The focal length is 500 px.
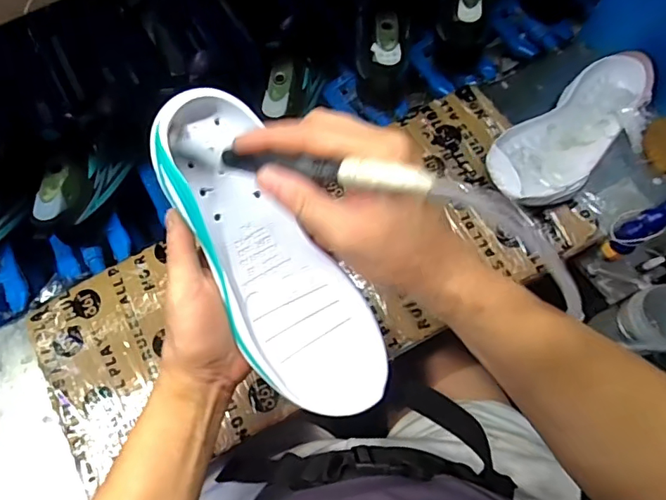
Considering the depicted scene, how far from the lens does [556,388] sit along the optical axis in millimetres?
308

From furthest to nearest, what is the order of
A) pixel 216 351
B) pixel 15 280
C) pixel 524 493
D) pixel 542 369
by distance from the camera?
pixel 15 280 → pixel 524 493 → pixel 216 351 → pixel 542 369

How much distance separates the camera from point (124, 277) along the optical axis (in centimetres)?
53.8

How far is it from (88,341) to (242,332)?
0.27 meters

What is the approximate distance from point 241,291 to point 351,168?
0.14 metres

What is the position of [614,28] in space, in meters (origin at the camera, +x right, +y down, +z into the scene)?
(0.348, -0.281, 0.689)

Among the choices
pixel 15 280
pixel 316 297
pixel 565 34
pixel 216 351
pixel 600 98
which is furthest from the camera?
pixel 565 34

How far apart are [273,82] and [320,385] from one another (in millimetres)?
379

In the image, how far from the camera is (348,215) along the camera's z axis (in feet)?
0.90

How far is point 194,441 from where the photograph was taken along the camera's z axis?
1.114ft

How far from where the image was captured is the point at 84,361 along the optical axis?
1.651 ft

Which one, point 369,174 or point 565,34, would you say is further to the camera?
point 565,34

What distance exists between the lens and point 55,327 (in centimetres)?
51.1

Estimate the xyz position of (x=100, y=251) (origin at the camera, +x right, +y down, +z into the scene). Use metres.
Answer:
(-0.293, 0.001, 0.594)

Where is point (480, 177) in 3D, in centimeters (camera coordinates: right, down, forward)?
(16.8, -8.5, 61.8)

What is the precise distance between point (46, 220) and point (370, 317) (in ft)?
1.24

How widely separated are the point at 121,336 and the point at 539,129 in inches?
21.22

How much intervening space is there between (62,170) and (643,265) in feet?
2.27

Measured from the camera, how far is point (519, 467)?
0.51 meters

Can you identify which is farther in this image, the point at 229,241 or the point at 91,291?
the point at 91,291

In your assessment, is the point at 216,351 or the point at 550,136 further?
the point at 550,136

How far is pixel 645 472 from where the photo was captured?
308mm

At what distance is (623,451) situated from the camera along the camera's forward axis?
0.31 meters
